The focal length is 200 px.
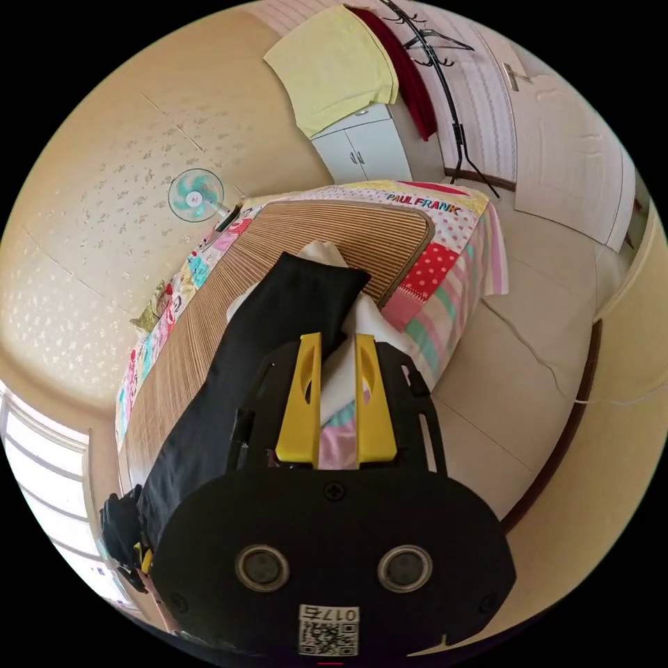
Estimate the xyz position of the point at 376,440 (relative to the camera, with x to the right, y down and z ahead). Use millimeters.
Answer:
(14, 35, 63)

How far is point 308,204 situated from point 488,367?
41.60 inches

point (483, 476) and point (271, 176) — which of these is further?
point (271, 176)

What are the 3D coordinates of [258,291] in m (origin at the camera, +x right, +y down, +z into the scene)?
(-0.154, -0.101, 0.366)

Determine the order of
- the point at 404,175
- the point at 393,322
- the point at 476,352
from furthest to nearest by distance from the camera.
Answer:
the point at 404,175
the point at 476,352
the point at 393,322

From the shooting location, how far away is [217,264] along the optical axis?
2.802ft

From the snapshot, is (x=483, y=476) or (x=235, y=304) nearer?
(x=235, y=304)

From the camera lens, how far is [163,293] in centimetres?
115.7

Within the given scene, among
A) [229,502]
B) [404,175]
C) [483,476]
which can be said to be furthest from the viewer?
[404,175]

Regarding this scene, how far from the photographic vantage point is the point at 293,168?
134.5 centimetres

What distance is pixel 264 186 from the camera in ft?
4.319

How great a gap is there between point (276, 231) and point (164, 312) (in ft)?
3.779

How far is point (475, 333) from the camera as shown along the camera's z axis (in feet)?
2.850

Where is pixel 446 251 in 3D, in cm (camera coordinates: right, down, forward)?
(20.2, -16.5, 30.4)

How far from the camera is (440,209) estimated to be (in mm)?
321

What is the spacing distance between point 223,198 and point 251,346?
143.4 centimetres

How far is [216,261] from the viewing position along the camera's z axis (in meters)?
0.880

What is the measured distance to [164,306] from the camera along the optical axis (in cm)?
112.8

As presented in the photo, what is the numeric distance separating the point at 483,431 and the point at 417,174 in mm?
1798

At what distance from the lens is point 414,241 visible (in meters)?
0.337

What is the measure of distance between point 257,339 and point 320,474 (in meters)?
0.314

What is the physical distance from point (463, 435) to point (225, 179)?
2.226 m

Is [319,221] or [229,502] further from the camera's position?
[319,221]
